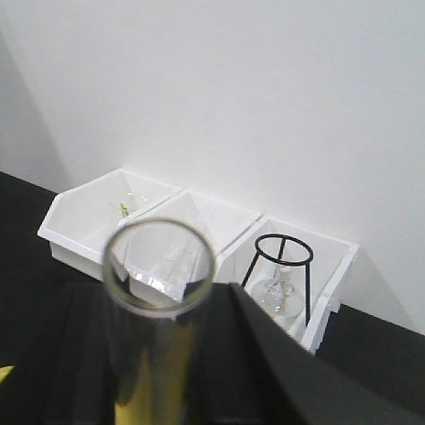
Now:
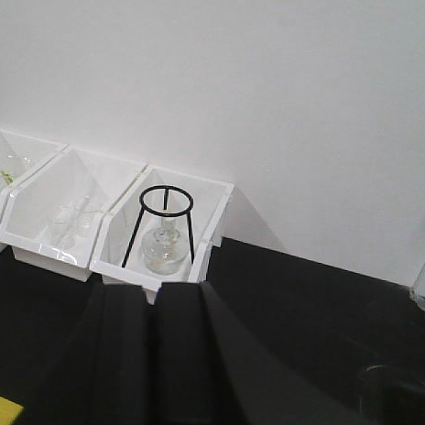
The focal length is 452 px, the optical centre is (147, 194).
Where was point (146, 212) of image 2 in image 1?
[260, 257]
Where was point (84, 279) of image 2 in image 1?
hidden
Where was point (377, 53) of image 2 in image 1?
out of view
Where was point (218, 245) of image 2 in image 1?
[336, 310]
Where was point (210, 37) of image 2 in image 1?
[346, 88]
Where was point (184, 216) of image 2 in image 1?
[302, 268]
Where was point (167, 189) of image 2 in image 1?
[284, 238]
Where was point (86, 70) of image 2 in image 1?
[213, 118]
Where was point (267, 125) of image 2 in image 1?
[404, 183]
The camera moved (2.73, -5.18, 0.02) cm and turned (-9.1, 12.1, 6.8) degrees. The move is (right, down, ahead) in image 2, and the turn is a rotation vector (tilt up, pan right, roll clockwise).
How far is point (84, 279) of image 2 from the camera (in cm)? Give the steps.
Same point in image 1: hidden, so can't triangulate
Depth ≈ 69.9 cm
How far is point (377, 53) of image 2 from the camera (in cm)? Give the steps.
Same point in image 1: out of view, so can't triangulate
Depth ≈ 59.6 cm
